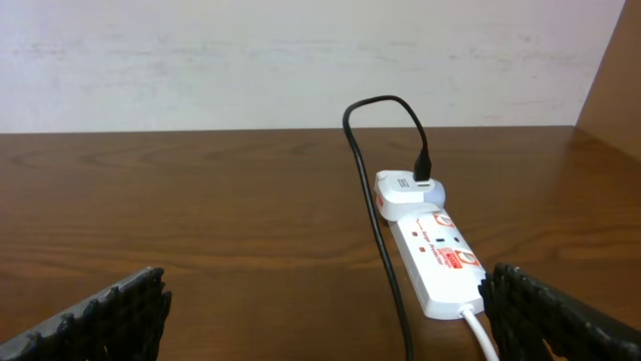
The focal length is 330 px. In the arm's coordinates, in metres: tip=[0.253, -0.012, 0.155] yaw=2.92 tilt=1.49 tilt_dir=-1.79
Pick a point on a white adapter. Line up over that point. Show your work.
White adapter: pixel (406, 189)
Spot straight below the gripper: below the image
Error right in the image ≈ 0.096 m
Error up in the image ≈ 0.247 m
Image right, in the arm's axes = (cos(yaw), sin(yaw)) = (cos(2.92), sin(2.92)) = (-0.976, 0.220)
Image up, in the arm's axes = (-sin(yaw), cos(yaw)) = (-0.220, -0.976)
Move = error right * image right + error up * image up = 0.096 * (-0.976, 0.220) + 0.247 * (-0.220, -0.976) = (-0.148, -0.220) m
New position = tip + move = (0.253, -0.012) + (-0.148, -0.220) = (0.105, -0.232) m
Length of the move = sqrt((-0.148)^2 + (-0.220)^2) = 0.265 m
Lined up before the move (within 0.02 m)? 0.265 >= 0.02, so no
